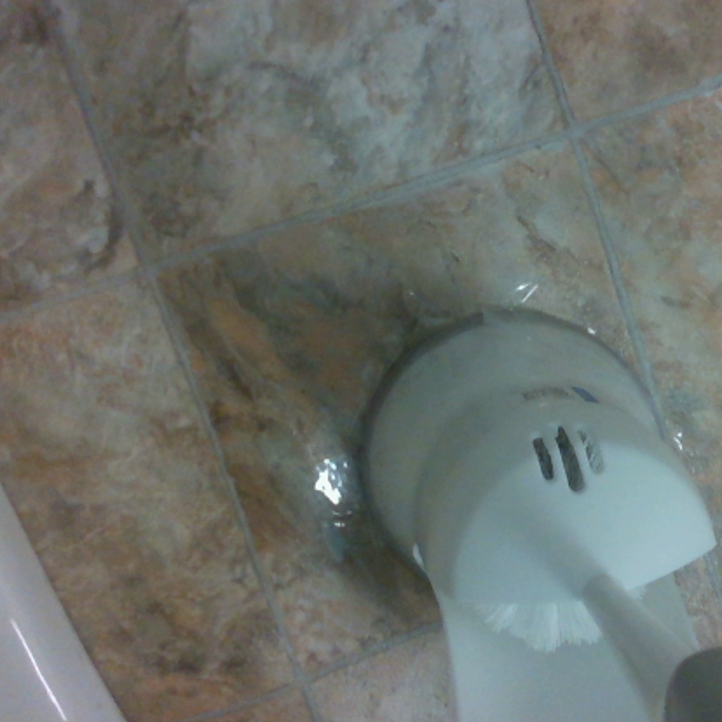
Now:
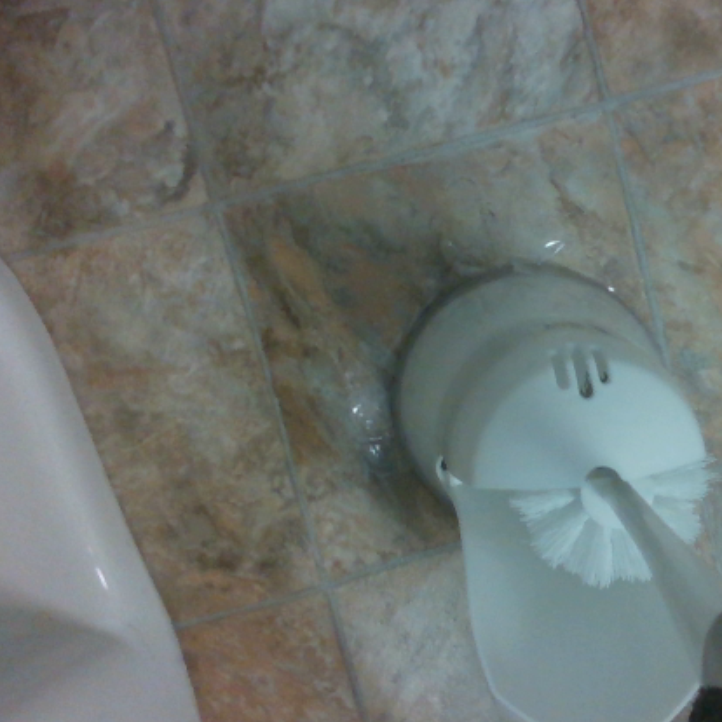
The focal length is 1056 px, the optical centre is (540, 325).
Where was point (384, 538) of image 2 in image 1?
[361, 622]
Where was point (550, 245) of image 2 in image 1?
[521, 288]
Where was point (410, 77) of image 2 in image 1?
[356, 115]
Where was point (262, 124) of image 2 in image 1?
[195, 178]
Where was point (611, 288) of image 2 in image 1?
[591, 330]
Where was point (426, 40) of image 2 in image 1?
[370, 75]
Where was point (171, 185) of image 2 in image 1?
[96, 251]
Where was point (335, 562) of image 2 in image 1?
[310, 654]
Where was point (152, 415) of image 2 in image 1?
[93, 508]
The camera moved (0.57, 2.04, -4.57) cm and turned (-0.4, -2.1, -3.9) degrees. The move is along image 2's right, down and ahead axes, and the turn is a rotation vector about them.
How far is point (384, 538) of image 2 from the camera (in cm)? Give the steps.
Same point in image 1: (361, 622)
Lens distortion: small
Without the rotation = (361, 622) rotated by (0.4, 2.1, 3.9) degrees = (382, 601)
Shift in y = 601 − 538 = 63 px
Pixels from centre = 601 − 325 = 276 px
Depth = (focal length × move down − pixels from centre × move ahead) ÷ shift = (1056 × 2.04 − 276 × (-4.57)) ÷ 63 = (2154.24 − (-1261.32)) ÷ 63 = 3415.56 ÷ 63 = 54.2 cm
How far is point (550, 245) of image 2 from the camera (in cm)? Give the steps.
Same point in image 1: (521, 288)
Lens distortion: small
Without the rotation = (521, 288) rotated by (0.4, 2.1, 3.9) degrees = (562, 281)
Shift in y = 281 − 245 = 36 px
Pixels from centre = 281 − 325 = -44 px
Depth = (focal length × move down − pixels from centre × move ahead) ÷ shift = (1056 × 2.04 − (-44) × (-4.57)) ÷ 36 = (2154.24 − 201.08) ÷ 36 = 1953.16 ÷ 36 = 54.3 cm
